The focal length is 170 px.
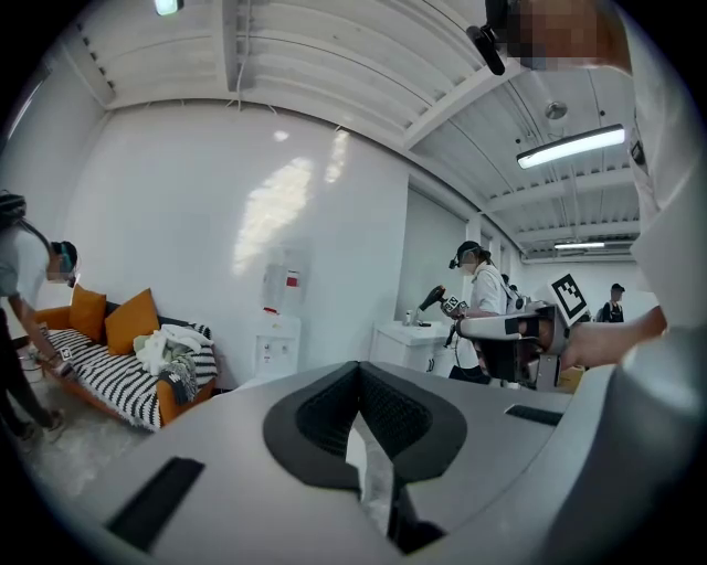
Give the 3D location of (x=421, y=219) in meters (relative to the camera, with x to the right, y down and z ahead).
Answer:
(0.881, -0.824, 2.065)

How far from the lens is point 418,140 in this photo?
1.382 metres

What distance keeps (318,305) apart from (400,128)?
2046 millimetres

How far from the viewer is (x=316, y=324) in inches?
53.74

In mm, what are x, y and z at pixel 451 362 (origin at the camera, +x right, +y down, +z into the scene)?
(940, 803, 1410)

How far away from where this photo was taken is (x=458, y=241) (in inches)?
96.23

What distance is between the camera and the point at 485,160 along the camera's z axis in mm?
1496

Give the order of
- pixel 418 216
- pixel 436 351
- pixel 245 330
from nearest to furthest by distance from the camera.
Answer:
pixel 245 330 → pixel 436 351 → pixel 418 216

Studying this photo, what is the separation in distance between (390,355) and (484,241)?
3205 mm

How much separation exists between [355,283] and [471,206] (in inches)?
98.45

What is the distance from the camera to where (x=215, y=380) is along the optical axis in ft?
3.318

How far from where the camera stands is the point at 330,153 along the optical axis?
4.573ft

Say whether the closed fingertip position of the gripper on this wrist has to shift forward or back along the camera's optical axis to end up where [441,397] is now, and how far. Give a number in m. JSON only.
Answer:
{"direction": "back", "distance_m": 0.057}

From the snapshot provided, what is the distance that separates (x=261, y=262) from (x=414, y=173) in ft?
6.593

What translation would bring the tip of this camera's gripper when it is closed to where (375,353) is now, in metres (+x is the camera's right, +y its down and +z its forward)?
(0.182, 0.647, 1.409)

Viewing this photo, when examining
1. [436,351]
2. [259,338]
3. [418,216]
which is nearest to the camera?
[259,338]

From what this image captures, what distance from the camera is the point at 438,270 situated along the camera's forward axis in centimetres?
218.5

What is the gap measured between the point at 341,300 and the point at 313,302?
0.829 ft

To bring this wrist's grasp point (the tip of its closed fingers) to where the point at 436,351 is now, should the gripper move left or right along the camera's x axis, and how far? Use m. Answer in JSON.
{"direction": "right", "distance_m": 0.696}

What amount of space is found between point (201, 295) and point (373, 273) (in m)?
1.472

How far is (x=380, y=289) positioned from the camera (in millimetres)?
1615

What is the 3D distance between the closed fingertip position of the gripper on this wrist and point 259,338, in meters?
1.039

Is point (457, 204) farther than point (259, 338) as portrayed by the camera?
Yes

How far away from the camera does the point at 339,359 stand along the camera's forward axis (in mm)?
1448

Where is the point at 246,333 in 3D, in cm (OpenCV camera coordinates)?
(-84.4, 41.5, 114.0)

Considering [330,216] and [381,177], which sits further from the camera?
[381,177]

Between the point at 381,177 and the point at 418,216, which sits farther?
the point at 418,216
